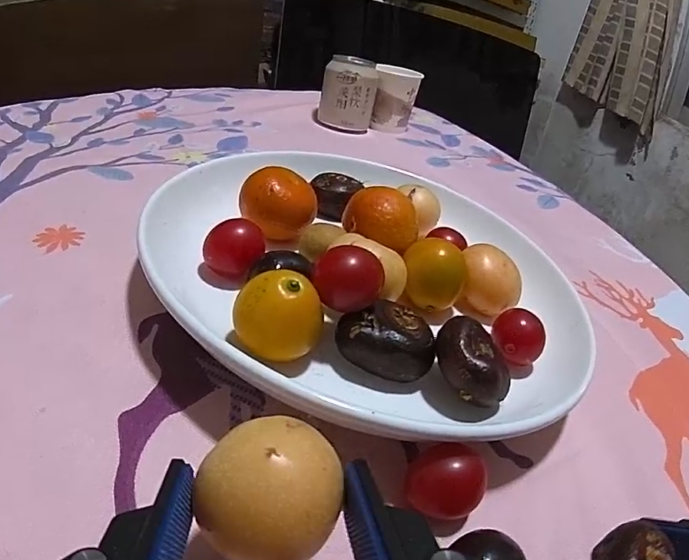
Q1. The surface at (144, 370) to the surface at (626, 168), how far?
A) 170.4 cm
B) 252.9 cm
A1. A

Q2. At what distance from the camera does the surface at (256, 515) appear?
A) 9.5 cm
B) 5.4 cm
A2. A

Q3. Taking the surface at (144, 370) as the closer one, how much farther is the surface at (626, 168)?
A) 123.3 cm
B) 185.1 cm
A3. A

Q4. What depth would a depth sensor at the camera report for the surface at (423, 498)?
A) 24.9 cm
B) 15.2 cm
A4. B

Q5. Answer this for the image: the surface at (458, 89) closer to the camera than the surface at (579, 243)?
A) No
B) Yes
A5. A

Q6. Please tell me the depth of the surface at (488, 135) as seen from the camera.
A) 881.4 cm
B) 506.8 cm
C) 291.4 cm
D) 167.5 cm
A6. D

